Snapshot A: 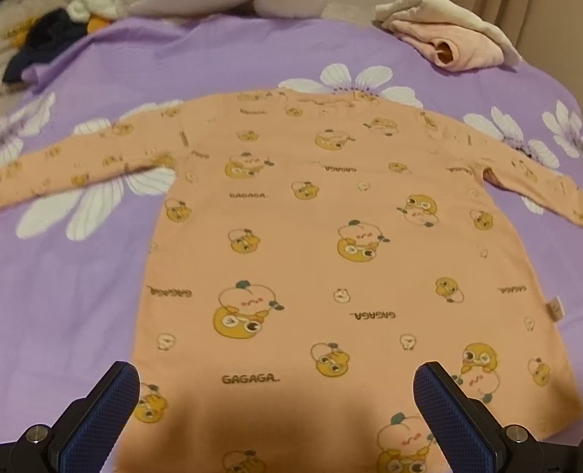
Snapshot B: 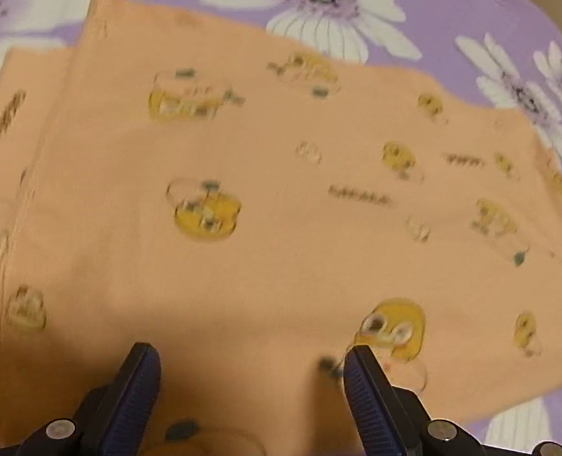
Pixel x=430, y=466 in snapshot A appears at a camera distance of 15.4 centimetres.
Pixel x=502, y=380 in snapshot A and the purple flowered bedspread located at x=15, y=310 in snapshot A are 40.4 centimetres apart.
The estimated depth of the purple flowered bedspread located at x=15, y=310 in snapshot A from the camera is 20.0 centimetres.
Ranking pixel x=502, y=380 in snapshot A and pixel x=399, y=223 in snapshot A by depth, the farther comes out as pixel x=399, y=223 in snapshot A.
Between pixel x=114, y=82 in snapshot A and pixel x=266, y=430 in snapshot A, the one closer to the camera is pixel x=266, y=430 in snapshot A.
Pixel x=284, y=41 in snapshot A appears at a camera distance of 51.8 centimetres.
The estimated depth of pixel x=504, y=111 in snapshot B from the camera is 30.6 centimetres.
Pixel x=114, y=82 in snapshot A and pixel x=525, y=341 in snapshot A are 64.3 centimetres apart.
